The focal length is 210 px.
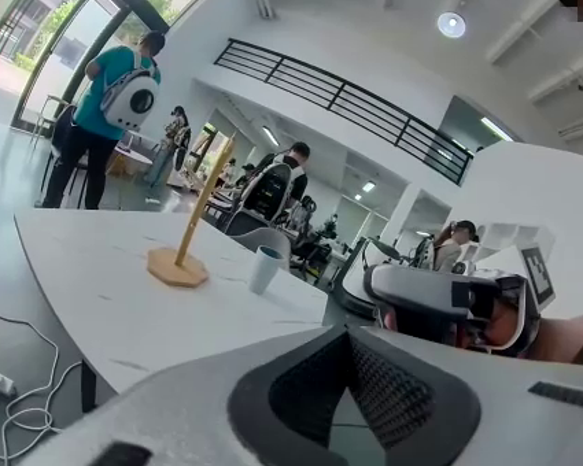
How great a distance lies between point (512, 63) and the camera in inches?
78.15

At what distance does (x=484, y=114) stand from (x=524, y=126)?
103.5 cm

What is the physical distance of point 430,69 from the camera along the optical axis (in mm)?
2883

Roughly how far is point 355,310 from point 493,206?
2444 mm

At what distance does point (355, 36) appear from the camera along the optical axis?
319.7 centimetres

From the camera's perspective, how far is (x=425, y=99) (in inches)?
122.91

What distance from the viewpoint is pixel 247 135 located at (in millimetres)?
5398

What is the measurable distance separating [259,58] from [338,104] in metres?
2.179

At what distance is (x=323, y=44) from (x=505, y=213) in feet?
15.419

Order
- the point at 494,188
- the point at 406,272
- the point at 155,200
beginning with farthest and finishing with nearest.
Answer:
the point at 155,200 → the point at 494,188 → the point at 406,272

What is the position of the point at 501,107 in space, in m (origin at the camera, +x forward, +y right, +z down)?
(2.474, 4.222, -2.724)

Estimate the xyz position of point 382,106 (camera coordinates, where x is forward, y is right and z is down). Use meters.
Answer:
(3.411, 1.674, -2.548)

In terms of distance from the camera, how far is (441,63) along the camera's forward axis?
108.23 inches

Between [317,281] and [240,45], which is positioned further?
[240,45]

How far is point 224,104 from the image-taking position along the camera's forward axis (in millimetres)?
4905

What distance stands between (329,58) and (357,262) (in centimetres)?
414.9

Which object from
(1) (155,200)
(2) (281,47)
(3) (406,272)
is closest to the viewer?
(3) (406,272)

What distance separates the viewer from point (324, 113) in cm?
367.6

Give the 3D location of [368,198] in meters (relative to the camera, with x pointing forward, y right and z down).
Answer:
(4.831, 1.876, -0.879)

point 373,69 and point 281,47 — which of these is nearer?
point 373,69

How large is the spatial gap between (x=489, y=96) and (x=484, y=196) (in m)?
2.618

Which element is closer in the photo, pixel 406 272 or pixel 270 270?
pixel 406 272

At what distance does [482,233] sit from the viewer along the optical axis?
1.863 m
